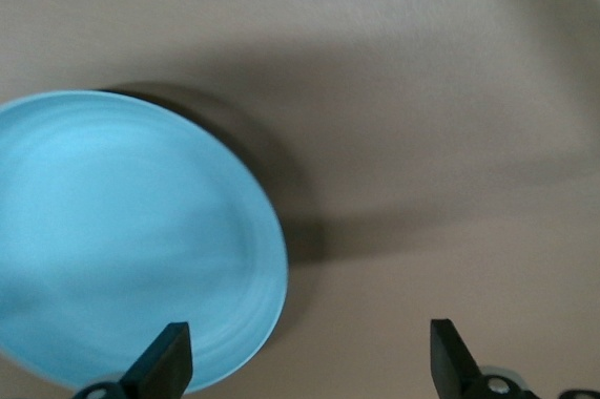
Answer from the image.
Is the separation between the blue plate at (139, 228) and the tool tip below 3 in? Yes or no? No.
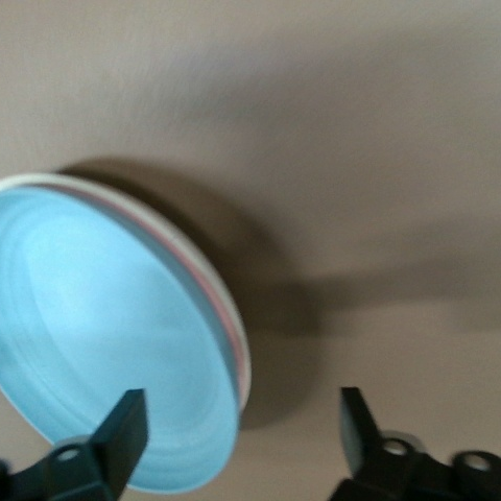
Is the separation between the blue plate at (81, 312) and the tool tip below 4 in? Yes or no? No.
